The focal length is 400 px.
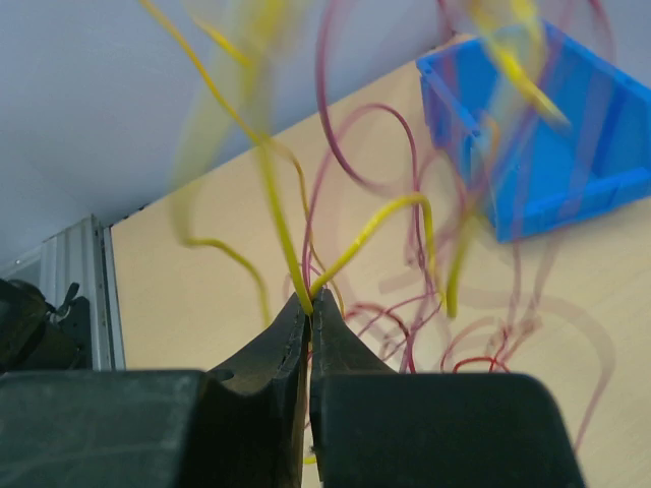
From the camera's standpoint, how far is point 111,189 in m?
0.67

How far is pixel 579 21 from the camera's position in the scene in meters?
0.53

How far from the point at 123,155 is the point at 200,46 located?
21.3cm

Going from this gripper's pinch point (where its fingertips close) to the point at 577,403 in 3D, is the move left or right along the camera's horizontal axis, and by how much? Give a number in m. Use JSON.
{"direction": "right", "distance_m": 0.203}

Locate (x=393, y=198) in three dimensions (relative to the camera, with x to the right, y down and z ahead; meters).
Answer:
(0.083, -0.061, 0.510)

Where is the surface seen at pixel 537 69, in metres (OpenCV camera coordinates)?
(0.261, -0.220, 0.495)

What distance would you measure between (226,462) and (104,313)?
566mm

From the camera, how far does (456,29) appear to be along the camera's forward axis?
75.0cm

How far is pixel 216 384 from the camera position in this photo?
36mm

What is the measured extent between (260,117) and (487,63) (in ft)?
1.25

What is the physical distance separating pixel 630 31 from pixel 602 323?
1.226 feet

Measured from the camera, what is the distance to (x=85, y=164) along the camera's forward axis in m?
0.63

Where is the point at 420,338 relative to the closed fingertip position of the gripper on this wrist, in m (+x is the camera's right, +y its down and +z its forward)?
(0.094, 0.068, 0.236)

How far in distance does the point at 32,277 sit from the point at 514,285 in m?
0.70

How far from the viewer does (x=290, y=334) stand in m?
0.10

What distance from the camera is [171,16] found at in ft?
1.83

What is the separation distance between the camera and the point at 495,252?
420mm

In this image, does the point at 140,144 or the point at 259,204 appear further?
the point at 140,144

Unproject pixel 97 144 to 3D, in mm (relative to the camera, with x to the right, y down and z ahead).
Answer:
(-359, -159, 620)

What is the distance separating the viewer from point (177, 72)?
1.987 ft

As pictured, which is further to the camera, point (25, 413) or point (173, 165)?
point (173, 165)

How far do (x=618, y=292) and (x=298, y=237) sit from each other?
342 mm

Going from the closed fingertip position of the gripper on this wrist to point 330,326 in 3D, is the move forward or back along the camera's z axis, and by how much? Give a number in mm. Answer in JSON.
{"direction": "back", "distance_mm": 45}

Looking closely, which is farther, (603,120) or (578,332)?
(603,120)

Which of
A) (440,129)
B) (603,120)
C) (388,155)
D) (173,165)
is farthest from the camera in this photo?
(173,165)

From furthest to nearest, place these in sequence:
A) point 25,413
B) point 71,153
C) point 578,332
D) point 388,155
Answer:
point 71,153 → point 388,155 → point 578,332 → point 25,413

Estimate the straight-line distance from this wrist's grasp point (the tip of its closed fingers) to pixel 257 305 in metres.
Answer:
0.33
